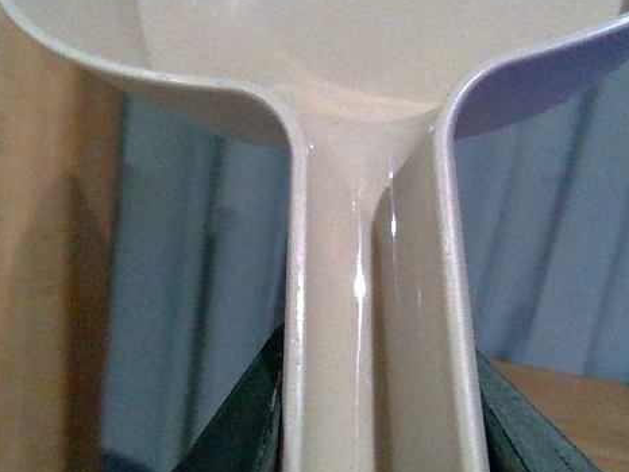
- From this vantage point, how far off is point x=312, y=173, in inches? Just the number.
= 3.5
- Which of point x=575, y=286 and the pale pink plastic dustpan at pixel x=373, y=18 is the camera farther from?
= point x=575, y=286
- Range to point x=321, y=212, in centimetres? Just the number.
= 9.2
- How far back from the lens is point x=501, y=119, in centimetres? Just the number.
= 11.9
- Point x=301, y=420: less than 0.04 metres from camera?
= No.
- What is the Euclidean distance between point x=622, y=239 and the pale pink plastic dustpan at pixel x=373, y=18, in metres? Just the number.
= 0.676
